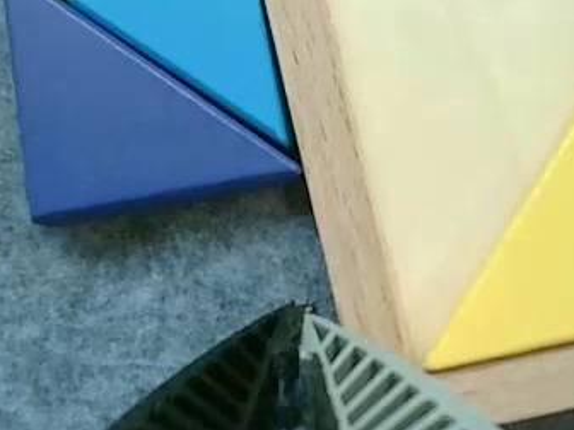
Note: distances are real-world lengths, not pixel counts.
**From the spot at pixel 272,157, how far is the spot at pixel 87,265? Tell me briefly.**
I get 0.04 meters.

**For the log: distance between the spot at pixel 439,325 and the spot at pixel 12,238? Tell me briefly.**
Around 0.08 meters.

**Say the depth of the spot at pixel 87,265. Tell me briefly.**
0.14 meters or so.

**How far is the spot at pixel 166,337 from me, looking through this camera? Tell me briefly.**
It's roughly 0.14 meters from the lens.

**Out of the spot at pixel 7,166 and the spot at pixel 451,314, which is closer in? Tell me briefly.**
The spot at pixel 451,314 is closest.

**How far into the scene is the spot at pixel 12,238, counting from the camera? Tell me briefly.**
Somewhere near 0.14 meters.

